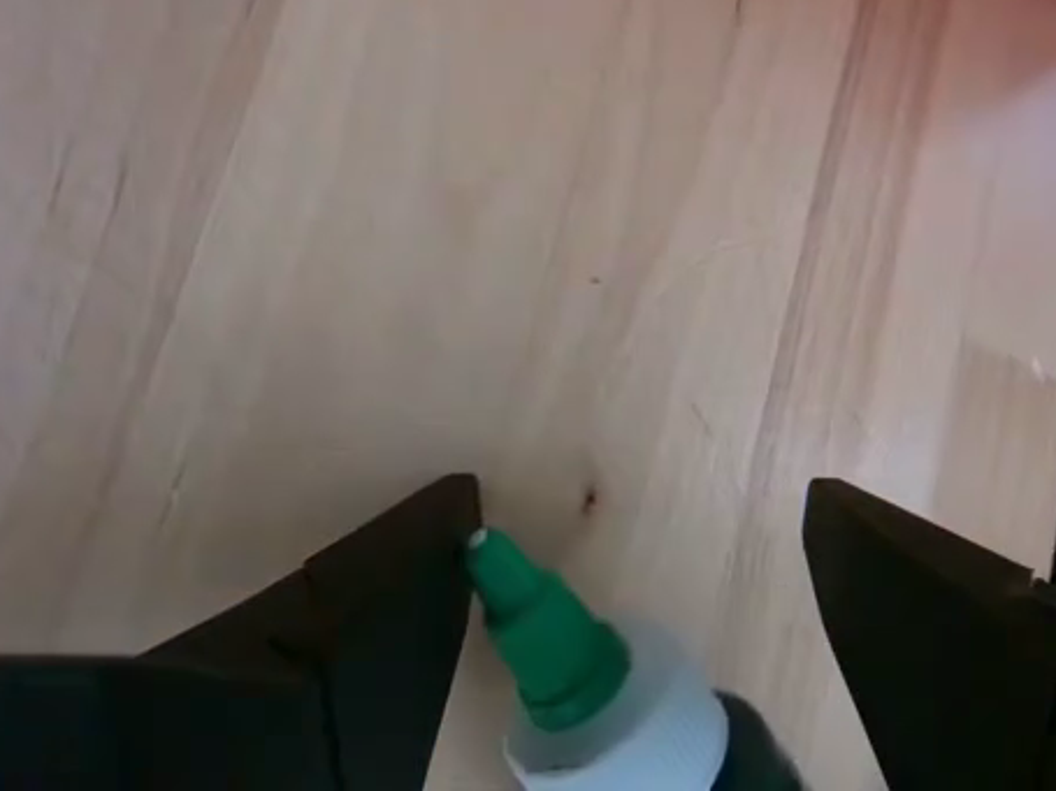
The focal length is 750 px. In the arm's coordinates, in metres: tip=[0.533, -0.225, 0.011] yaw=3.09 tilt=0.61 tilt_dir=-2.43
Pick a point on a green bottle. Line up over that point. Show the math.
Green bottle: pixel (597, 699)
Spot straight below the gripper: (587, 502)
Offset right in the picture ≈ -0.009 m
Offset up in the picture ≈ -0.023 m
Picture right, in the arm's axes = (cos(yaw), sin(yaw)) = (cos(3.09), sin(3.09)) = (-0.999, 0.052)
Picture up, in the arm's axes = (-sin(yaw), cos(yaw)) = (-0.052, -0.999)
Move = offset right × picture right + offset up × picture up = -0.009 × (-0.999, 0.052) + (-0.023) × (-0.052, -0.999) = (0.010, 0.023) m
New position = tip + move = (0.533, -0.225) + (0.010, 0.023) = (0.543, -0.202) m
Length of the move = √(0.010² + 0.023²) = 0.025 m
Lined up already (within 0.02 m)? 0.025 ≥ 0.02, so no
